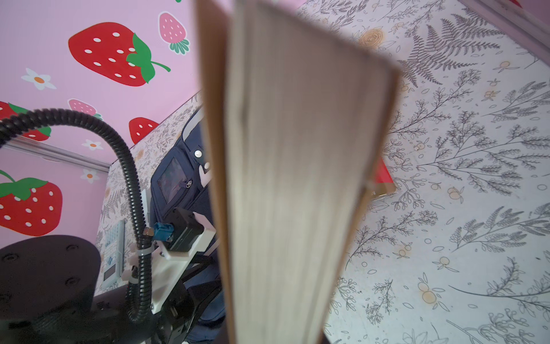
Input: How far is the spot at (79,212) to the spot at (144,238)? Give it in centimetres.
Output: 83.6 centimetres
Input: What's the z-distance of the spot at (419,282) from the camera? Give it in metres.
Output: 0.226 metres
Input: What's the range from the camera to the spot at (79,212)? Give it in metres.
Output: 0.725 metres
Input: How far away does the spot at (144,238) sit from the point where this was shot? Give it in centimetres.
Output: 16.7 centimetres
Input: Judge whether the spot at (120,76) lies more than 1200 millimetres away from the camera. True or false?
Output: false
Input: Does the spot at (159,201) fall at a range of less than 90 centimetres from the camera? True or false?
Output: true
